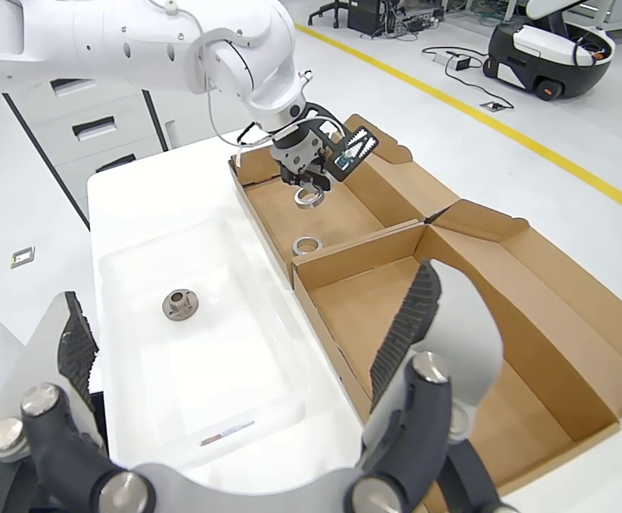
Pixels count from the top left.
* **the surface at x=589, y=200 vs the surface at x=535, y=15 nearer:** The surface at x=589, y=200.
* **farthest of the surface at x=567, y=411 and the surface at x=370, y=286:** The surface at x=370, y=286.
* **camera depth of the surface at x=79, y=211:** 1073 millimetres.
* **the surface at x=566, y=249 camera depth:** 1519 millimetres.
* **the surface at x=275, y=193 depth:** 691 millimetres.
